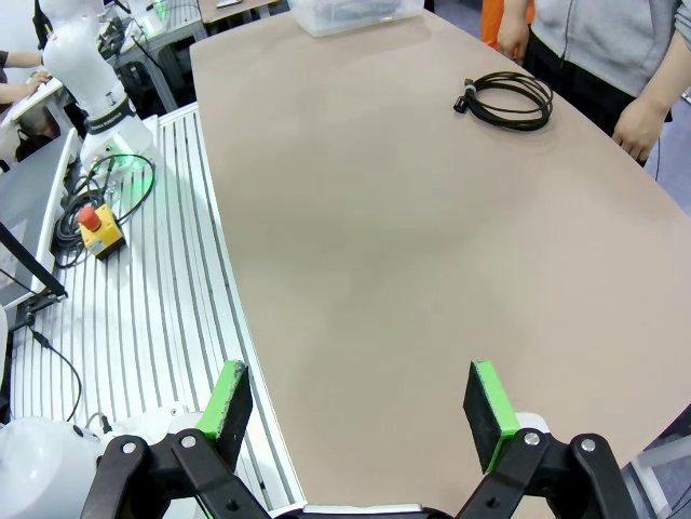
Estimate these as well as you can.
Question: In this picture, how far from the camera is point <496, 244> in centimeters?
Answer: 41.8 centimetres

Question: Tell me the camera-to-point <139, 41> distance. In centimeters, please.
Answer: 145.7 centimetres

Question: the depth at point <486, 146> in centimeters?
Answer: 51.2 centimetres

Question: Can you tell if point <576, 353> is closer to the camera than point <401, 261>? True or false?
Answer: true

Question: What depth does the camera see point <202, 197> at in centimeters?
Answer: 74.0 centimetres

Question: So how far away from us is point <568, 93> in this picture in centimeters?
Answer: 68.4 centimetres

